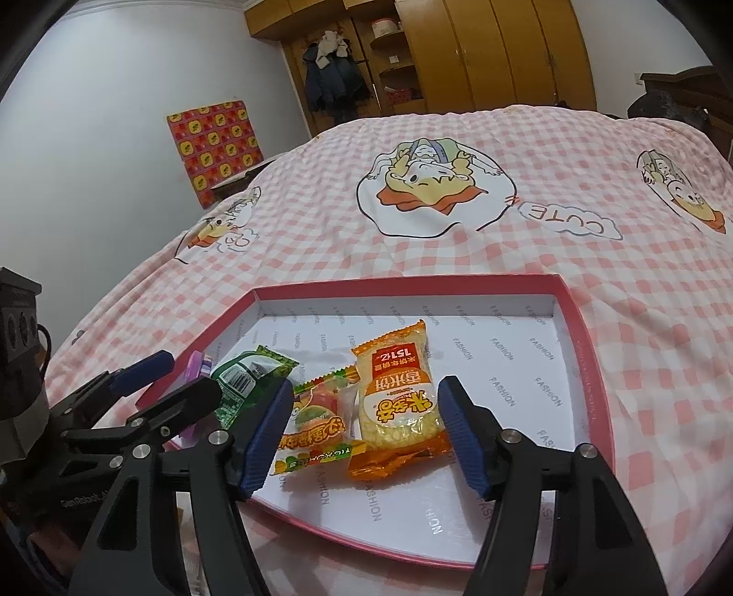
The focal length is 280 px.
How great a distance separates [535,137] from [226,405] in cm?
64.7

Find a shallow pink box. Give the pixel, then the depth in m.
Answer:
[591,367], 0.103 m

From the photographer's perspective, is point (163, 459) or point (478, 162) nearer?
point (163, 459)

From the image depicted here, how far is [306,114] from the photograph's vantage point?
2711 mm

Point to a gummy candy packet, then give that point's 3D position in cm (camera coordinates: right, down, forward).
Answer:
(316, 427), at (-2.6, 6.1, 13.3)

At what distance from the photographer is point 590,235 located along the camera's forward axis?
0.243m

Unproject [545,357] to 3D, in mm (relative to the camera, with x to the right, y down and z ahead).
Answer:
(114, 32, 153)

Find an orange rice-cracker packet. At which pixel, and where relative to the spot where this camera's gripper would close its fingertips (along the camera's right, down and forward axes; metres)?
(396,390), offset (0.014, 0.006, 0.011)

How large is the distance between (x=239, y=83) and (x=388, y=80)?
1.458 m

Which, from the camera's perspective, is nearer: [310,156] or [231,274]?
[231,274]

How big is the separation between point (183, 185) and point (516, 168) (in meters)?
1.963

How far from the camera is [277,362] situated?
0.557ft

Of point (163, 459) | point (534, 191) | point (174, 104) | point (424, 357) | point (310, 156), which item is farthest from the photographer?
point (174, 104)

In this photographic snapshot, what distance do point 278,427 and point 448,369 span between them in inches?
4.50

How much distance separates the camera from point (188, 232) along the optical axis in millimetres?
618

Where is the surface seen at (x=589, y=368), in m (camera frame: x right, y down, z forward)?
(0.109, 0.030, 0.105)

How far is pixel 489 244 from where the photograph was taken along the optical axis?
0.259 meters

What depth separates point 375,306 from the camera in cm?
23.3

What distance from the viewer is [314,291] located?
0.825ft

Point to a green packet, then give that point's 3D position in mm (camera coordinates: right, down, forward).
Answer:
(249, 381), at (-73, 46, 161)

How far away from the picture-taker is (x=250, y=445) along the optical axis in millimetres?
72
